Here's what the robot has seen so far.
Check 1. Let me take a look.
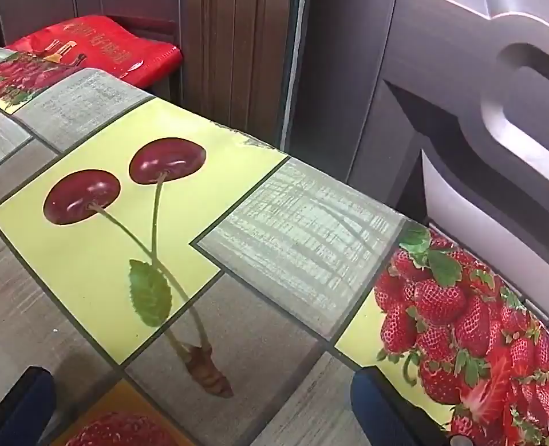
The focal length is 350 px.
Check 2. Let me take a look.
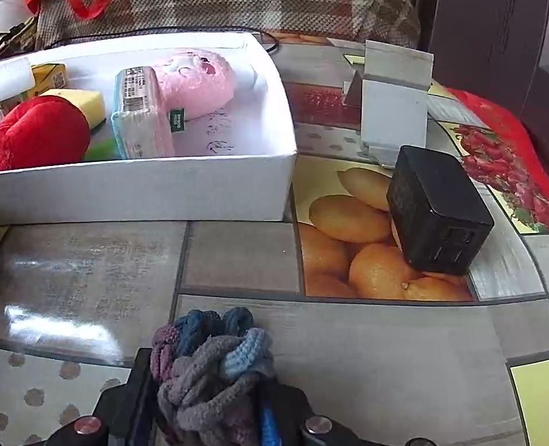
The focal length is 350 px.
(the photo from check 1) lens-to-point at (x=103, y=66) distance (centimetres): 48.3
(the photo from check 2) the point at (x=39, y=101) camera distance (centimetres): 16.1
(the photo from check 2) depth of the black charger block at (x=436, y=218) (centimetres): 15.2
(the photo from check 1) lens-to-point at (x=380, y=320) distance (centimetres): 12.3
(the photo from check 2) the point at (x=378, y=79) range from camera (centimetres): 24.1
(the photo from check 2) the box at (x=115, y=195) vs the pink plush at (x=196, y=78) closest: box
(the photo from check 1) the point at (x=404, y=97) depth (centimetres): 36.2
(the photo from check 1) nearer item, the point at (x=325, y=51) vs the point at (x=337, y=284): point at (x=337, y=284)
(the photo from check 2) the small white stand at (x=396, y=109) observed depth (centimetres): 24.9
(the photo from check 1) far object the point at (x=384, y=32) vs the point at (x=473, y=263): point at (x=384, y=32)
